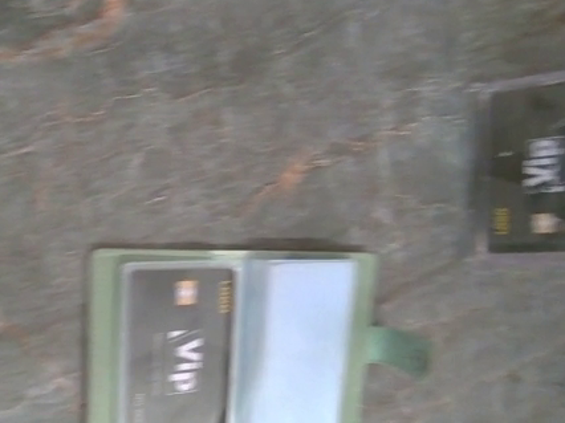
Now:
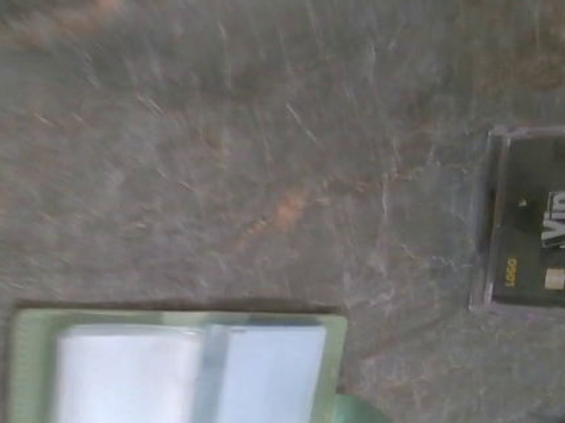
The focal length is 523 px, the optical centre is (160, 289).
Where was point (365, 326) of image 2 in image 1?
[377, 274]
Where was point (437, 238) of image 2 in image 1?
[439, 186]
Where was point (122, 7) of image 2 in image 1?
[126, 15]
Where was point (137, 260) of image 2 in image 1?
[161, 229]
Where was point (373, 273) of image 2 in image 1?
[380, 225]
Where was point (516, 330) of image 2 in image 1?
[534, 269]
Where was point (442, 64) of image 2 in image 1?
[424, 25]
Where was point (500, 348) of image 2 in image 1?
[519, 286]
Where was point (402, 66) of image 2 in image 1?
[385, 33]
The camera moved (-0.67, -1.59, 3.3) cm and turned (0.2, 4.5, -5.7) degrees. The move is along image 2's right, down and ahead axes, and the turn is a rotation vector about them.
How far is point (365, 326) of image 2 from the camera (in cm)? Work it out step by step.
In image 1: (377, 274)
Lens distortion: small
Without the rotation = (377, 274) rotated by (-0.2, -4.5, 5.7) degrees = (331, 295)
Shift in x = 331 - 365 = -34 px
Pixels from centre = 331 - 160 = 171 px
Depth = (focal length * move right - pixels from centre * move ahead) / shift = (523 * (-0.67) - 171 * 3.3) / (-34) = (-350.41 - 564.3) / (-34) = -914.71 / (-34) = 26.9 cm
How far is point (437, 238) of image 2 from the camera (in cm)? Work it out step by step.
In image 1: (439, 186)
Lens distortion: small
Without the rotation = (439, 186) rotated by (-0.2, -4.5, 5.7) degrees = (396, 217)
Shift in x = 396 - 437 = -41 px
Pixels from centre = 396 - 160 = 236 px
Depth = (focal length * move right - pixels from centre * move ahead) / shift = (523 * (-0.67) - 236 * 3.3) / (-41) = (-350.41 - 778.8) / (-41) = -1129.21 / (-41) = 27.5 cm
